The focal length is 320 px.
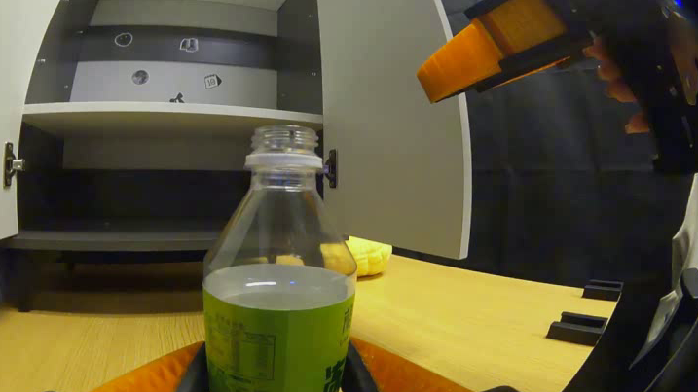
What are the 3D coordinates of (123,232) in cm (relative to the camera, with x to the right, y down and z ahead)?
(-33.5, 6.6, 37.6)

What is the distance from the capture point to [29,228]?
11.01 inches

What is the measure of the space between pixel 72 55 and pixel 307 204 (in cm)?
70.6

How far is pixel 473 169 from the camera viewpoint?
109.8 centimetres

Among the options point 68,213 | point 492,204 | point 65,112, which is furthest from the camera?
point 492,204

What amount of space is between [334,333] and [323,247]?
36 mm

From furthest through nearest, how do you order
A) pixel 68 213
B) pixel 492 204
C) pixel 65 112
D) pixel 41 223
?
1. pixel 492 204
2. pixel 68 213
3. pixel 41 223
4. pixel 65 112

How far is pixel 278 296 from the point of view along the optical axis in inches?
3.61

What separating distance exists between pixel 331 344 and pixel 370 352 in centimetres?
3.6

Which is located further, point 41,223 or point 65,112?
point 41,223

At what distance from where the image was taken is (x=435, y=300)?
0.499 meters

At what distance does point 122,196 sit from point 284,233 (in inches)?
24.22

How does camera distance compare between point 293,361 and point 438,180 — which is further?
point 438,180

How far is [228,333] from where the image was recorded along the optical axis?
3.52 inches

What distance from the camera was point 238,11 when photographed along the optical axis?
653 millimetres

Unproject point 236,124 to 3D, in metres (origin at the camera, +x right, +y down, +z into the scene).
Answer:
(-0.177, -0.133, 0.464)

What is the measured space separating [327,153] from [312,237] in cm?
39.1

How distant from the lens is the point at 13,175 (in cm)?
21.5

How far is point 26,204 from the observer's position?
0.275m

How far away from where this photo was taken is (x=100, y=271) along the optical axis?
1.552ft

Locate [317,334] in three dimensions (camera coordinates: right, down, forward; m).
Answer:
(-0.008, 0.053, 0.095)

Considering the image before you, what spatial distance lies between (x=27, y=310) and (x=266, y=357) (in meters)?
0.466

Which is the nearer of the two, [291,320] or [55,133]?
[291,320]
